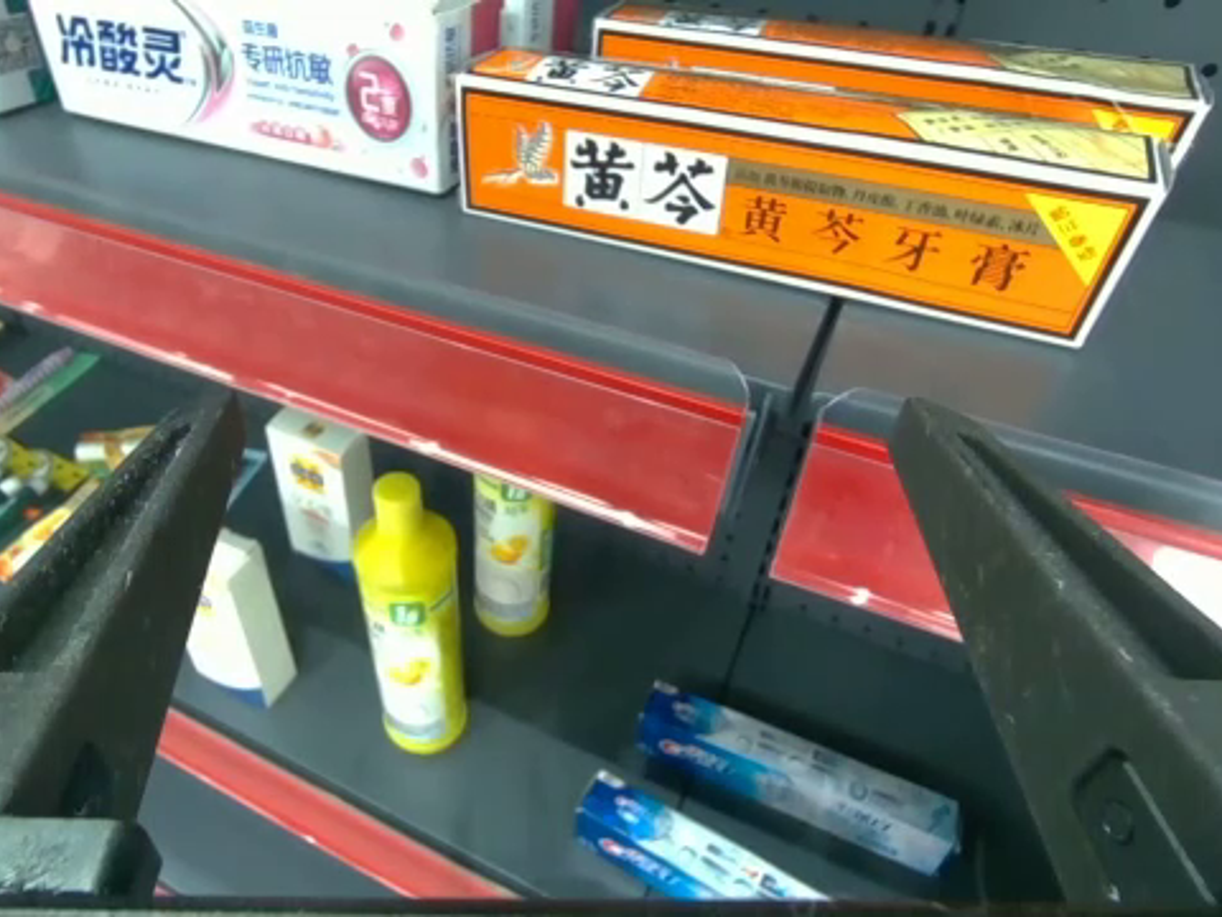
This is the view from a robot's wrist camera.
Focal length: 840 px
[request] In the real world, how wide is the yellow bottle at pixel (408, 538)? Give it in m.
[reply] 0.054
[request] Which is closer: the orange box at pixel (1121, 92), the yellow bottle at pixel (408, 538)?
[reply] orange box
